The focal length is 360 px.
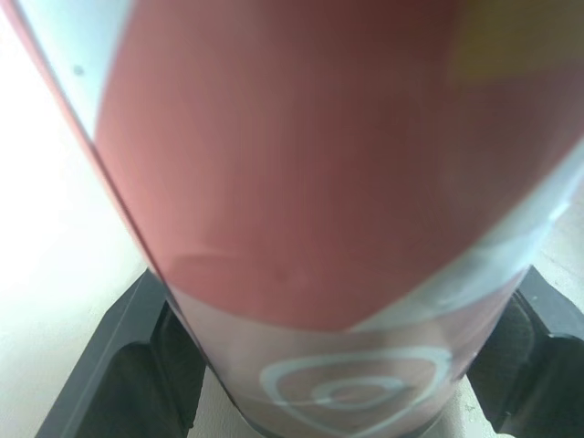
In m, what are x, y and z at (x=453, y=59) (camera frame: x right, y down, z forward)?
(0.016, -0.016, 0.035)

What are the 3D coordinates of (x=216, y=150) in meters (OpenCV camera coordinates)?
(-0.009, -0.008, 0.041)

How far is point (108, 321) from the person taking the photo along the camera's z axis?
0.063m

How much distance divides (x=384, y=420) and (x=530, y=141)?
5.1cm

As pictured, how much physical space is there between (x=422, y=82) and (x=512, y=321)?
0.049m

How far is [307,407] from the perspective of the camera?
0.060 meters

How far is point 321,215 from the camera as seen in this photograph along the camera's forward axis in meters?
0.045

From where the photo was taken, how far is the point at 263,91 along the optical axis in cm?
3.7

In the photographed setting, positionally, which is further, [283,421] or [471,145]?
[283,421]

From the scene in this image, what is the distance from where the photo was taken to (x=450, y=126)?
39mm

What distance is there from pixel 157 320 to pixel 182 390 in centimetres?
1.6

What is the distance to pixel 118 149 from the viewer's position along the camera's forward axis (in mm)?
44

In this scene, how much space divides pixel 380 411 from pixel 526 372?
0.026 meters

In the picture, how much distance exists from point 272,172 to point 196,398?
0.055 metres

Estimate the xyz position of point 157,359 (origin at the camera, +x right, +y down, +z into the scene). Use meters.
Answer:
(-0.023, 0.024, 0.062)

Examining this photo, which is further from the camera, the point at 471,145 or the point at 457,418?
the point at 457,418

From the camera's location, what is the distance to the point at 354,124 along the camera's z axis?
0.125 feet

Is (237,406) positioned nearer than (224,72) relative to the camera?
No

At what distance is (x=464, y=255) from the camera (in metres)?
0.050

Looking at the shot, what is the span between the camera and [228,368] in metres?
0.061

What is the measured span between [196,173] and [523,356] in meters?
0.061
